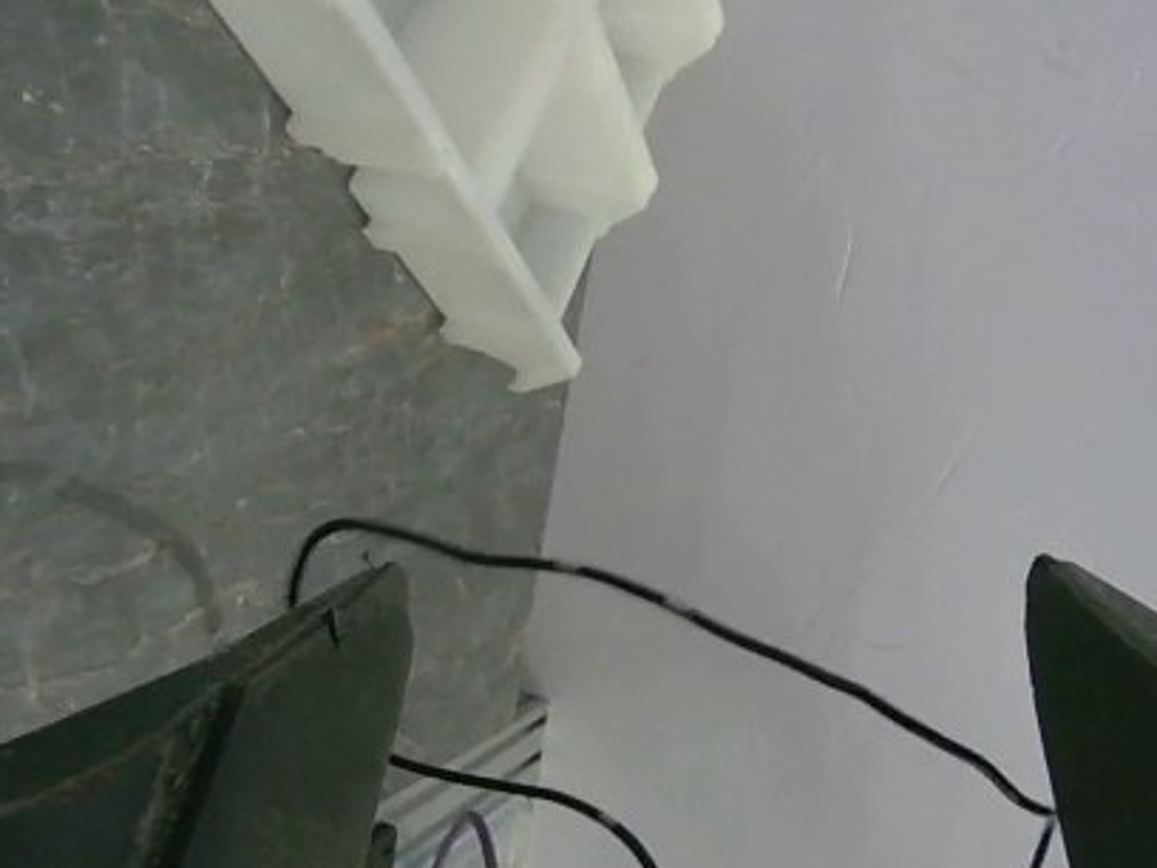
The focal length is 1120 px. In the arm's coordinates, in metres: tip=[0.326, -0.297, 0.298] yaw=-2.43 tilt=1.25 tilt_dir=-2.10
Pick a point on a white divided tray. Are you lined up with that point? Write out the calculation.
White divided tray: at (457, 24)
Spot straight below the gripper: left of the image
Gap right in the image ~ 0.348 m
Gap up in the image ~ -0.002 m
Image right, in the arm's axes = (cos(yaw), sin(yaw)) = (cos(-2.43), sin(-2.43)) = (-0.757, -0.653)
Image up, in the arm's axes = (-sin(yaw), cos(yaw)) = (0.653, -0.757)
Move = gap right * image right + gap up * image up = 0.348 * (-0.757, -0.653) + (-0.002) * (0.653, -0.757) = (-0.265, -0.226) m
New position = tip + move = (0.326, -0.297) + (-0.265, -0.226) = (0.061, -0.523) m
Distance to move = sqrt((-0.265)**2 + (-0.226)**2) = 0.348 m
Lined up (within 0.02 m)? 0.348 >= 0.02, so no
